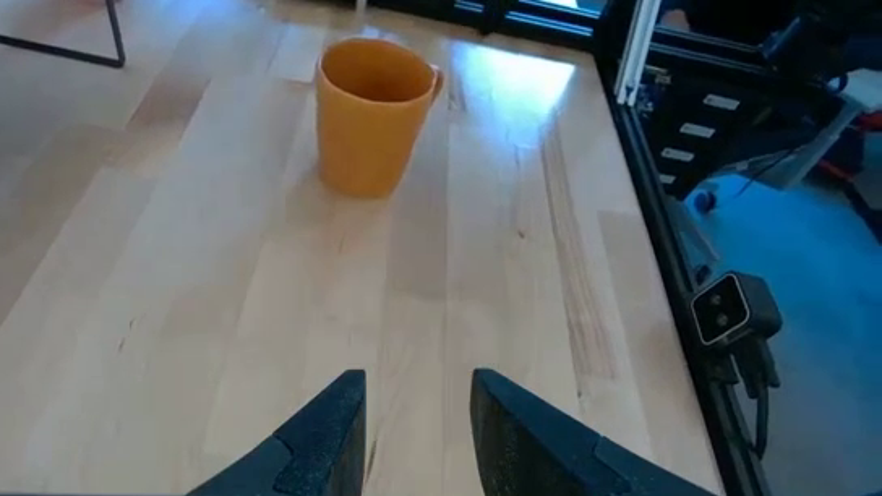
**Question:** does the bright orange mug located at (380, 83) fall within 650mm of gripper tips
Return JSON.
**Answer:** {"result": true}

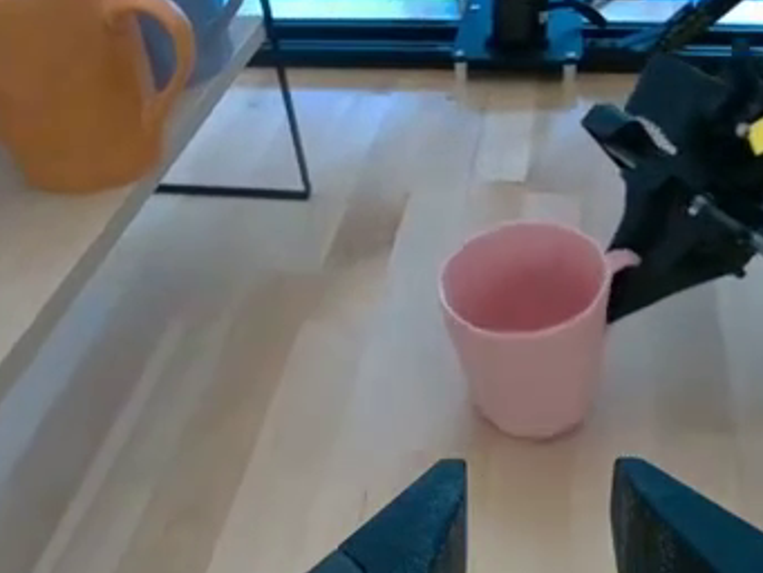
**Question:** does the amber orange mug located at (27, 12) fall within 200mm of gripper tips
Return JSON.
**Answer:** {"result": false}

